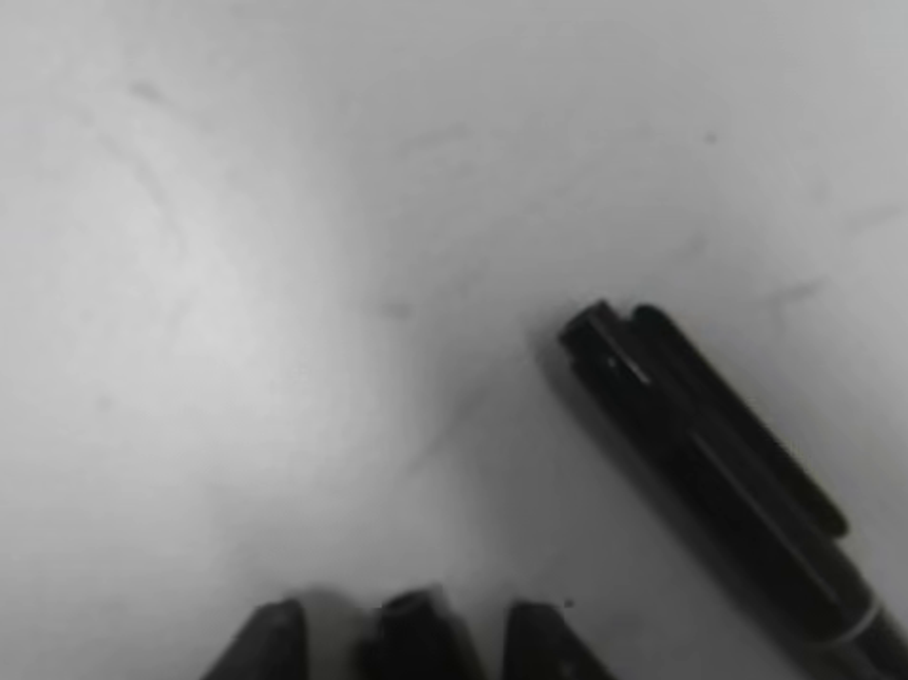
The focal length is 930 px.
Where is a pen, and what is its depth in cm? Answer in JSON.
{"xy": [705, 441], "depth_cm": 11.4}
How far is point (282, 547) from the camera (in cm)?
12.5
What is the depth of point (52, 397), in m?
0.124
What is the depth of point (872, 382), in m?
0.120
